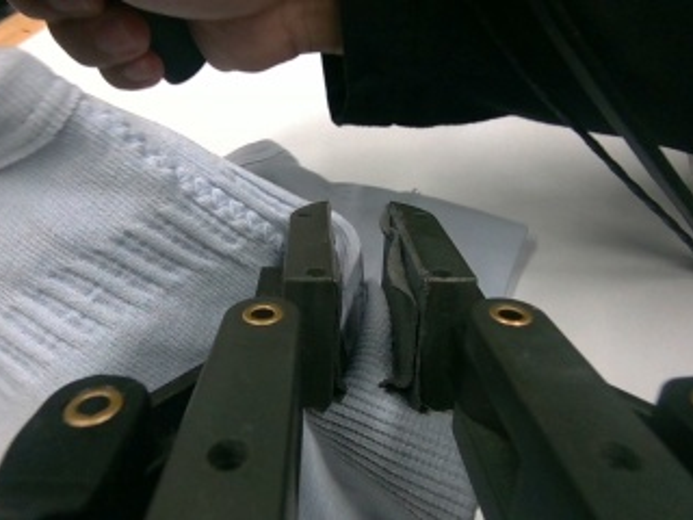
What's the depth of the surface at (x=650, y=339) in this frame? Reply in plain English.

Its depth is about 0.201 metres.

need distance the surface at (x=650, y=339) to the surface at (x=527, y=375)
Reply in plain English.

Close to 0.173 metres.

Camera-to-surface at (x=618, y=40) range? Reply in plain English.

0.161 metres from the camera.

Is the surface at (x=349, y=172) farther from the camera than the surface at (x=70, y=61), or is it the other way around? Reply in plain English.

It's the surface at (x=70, y=61).

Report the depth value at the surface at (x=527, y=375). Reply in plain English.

The surface at (x=527, y=375) sits about 0.063 metres away.

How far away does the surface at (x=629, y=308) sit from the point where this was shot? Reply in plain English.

Around 0.211 metres.

